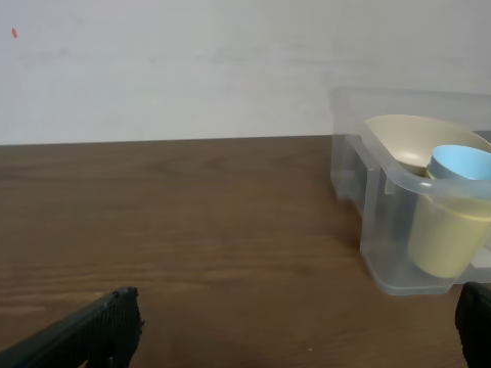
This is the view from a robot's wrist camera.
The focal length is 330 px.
How far away along the pointing direction is the large off-white round bowl seen at (410, 134) from the gripper fingertips (centimetres)? Format: JSON
Answer:
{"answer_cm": 38.5}
Must the end effector translate rightward to align with the large off-white round bowl seen at (410, 134)? Format: JSON
Answer:
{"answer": true}
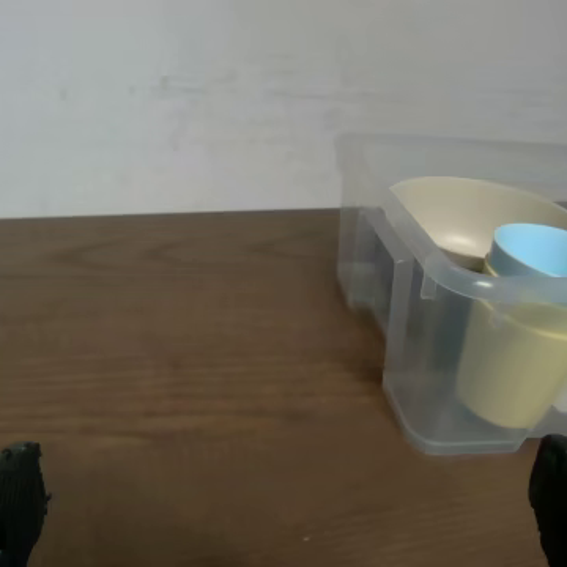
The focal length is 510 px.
How far away along the pointing direction is the large off-white round bowl seen at (460, 207) from the gripper fingertips (centimetres)? Format: JSON
Answer:
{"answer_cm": 38.5}
Must the end effector translate rightward to align with the large off-white round bowl seen at (460, 207)? Format: JSON
Answer:
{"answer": true}
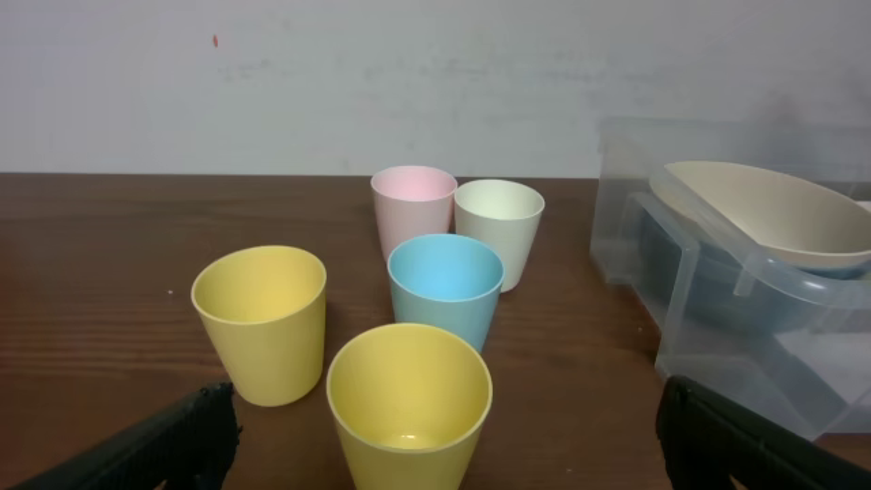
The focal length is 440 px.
How far away along the pointing direction is the large off-white round bowl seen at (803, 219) from the gripper fingertips (centimetres)? Format: JSON
Answer:
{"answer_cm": 29.6}
Must the end effector translate rightward to align with the container seen at (764, 324)? Format: JSON
Answer:
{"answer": true}
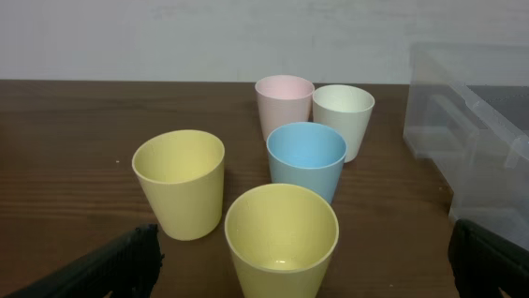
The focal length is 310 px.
How far away along the pointing direction is the yellow cup seen at (179, 158) from the gripper fingertips (centimetres)? Format: JSON
Answer:
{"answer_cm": 18.0}
Must the end effector translate rightward to align with the yellow cup seen at (179, 158)? Format: JSON
Answer:
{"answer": false}
